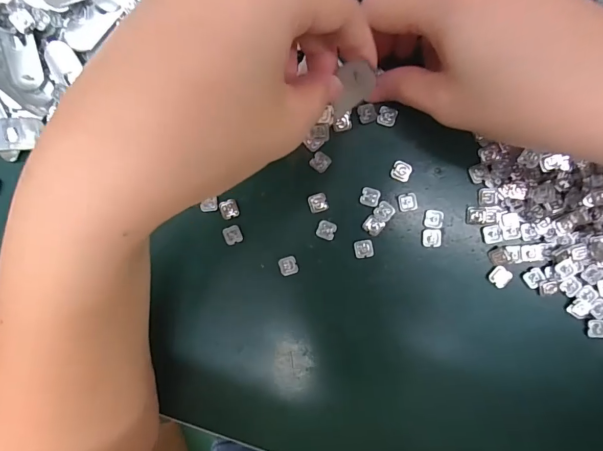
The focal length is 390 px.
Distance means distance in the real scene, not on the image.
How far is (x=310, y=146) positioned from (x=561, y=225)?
14.6cm

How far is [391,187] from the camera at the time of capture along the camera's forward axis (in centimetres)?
22.1

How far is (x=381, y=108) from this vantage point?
218 millimetres

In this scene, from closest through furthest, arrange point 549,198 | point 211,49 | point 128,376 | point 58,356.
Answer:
point 211,49 < point 58,356 < point 128,376 < point 549,198

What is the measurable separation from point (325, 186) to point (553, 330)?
154mm

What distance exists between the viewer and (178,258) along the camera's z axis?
0.225m

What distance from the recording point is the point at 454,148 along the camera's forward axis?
8.59 inches

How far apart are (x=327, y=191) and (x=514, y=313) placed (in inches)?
5.03

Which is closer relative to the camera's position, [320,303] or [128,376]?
[128,376]

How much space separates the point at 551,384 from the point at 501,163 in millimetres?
131

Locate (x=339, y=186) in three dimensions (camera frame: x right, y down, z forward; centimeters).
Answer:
(2.2, -2.2, 22.2)

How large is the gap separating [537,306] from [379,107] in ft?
0.475

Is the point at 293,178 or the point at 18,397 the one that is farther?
the point at 293,178

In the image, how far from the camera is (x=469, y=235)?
221mm

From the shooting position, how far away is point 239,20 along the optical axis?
0.108 metres

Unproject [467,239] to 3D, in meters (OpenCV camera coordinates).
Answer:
(0.095, 0.008, 0.221)

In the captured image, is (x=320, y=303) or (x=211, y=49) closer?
(x=211, y=49)

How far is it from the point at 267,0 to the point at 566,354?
24.0cm

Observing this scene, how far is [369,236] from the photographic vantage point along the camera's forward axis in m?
0.222

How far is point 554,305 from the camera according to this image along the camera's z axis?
0.219 metres

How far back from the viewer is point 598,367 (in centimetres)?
22.1

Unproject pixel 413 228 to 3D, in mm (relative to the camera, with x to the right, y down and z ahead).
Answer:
(64, 2, 221)

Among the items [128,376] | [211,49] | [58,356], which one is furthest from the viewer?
[128,376]
